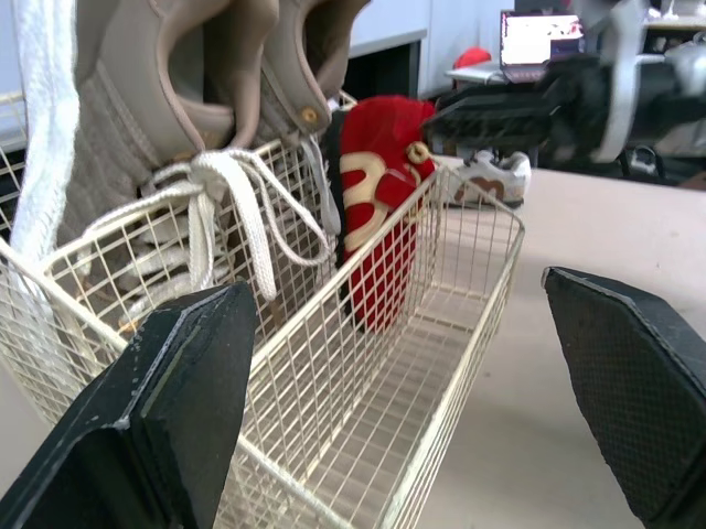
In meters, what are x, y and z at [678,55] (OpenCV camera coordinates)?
(0.180, -0.116, 0.241)

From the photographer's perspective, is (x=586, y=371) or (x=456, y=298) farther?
(x=456, y=298)

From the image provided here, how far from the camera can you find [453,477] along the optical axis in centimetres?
26.7

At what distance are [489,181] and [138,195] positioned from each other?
1.450 ft

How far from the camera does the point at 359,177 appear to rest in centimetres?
29.0

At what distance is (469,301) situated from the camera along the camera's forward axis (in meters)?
0.409

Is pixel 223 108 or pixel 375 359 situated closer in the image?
pixel 223 108

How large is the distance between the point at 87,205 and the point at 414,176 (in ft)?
0.618

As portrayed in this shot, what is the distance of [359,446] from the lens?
0.280 m

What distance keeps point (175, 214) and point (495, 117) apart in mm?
179

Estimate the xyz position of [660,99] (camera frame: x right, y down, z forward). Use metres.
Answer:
(0.165, -0.089, 0.234)

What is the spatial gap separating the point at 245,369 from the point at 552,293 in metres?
0.069

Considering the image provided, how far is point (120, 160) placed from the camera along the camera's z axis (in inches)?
7.23

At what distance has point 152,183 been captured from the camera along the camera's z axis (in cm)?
19.4

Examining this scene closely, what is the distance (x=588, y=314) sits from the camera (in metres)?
0.082

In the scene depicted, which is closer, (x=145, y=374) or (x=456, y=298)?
(x=145, y=374)

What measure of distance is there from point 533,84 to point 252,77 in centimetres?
15.9

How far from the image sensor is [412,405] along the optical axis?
0.311 m

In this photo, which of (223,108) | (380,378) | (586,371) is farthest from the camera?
(380,378)

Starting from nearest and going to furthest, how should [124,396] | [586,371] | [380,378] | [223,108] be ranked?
[124,396], [586,371], [223,108], [380,378]

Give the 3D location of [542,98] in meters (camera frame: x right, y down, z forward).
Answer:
(0.101, -0.090, 0.237)

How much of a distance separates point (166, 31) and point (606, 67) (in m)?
0.222

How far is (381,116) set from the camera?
11.18 inches
